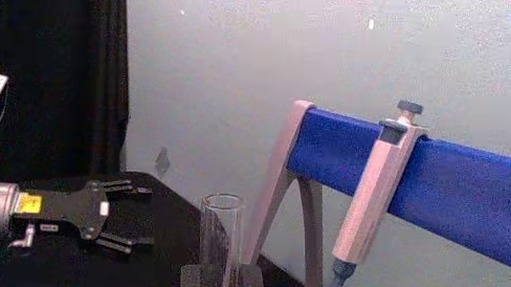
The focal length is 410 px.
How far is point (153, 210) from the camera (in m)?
0.798
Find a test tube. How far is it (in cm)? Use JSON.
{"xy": [221, 229], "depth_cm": 14.3}
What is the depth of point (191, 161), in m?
0.841
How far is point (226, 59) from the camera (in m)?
0.714
